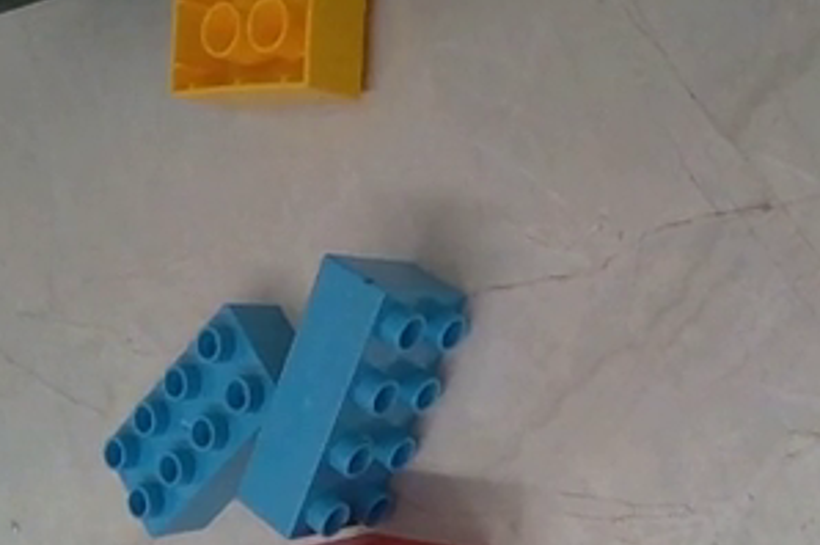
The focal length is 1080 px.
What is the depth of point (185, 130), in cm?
30.6
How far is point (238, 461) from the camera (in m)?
0.281
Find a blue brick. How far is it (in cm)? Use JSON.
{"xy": [381, 326], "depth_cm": 23.4}
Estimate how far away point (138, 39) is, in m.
0.316
